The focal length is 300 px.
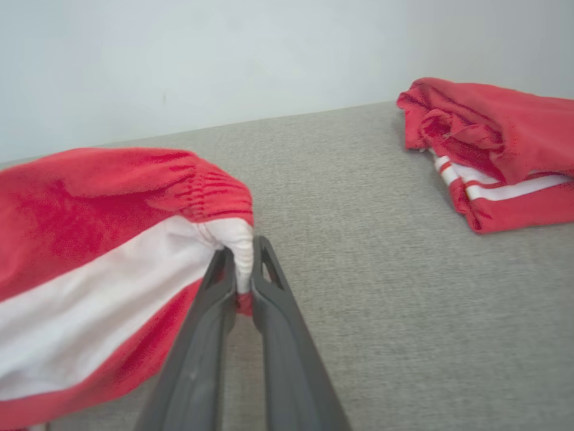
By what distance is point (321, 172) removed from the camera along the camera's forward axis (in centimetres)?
23.8

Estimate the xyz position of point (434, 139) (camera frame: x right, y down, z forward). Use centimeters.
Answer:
(11.1, -5.7, 23.9)

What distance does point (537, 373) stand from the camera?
123mm

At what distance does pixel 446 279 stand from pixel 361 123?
19.9 cm

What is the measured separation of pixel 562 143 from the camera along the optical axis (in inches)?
7.21

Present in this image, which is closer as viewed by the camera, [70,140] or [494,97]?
[494,97]

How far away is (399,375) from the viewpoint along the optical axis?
12.4 centimetres

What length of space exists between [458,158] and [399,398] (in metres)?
0.164

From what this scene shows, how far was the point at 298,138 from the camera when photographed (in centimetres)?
29.4

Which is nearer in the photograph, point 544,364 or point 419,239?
point 544,364

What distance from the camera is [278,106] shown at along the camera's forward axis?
19.66 inches

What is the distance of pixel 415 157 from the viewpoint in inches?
9.70

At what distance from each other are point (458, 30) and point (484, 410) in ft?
1.682

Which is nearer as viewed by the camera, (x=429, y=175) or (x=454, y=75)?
(x=429, y=175)

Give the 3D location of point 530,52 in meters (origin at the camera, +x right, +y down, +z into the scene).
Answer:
(0.368, -0.245, 0.482)

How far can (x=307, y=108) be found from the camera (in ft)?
1.651

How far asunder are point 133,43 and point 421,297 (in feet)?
1.641

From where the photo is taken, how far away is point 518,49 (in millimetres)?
478

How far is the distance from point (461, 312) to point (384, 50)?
1.429ft

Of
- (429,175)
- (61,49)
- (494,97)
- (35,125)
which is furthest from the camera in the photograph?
(35,125)

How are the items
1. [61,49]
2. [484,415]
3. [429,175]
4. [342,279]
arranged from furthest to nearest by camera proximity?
[61,49] > [429,175] > [342,279] > [484,415]

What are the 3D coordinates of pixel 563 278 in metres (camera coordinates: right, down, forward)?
(0.140, 0.032, 0.156)

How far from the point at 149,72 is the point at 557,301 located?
0.530 m
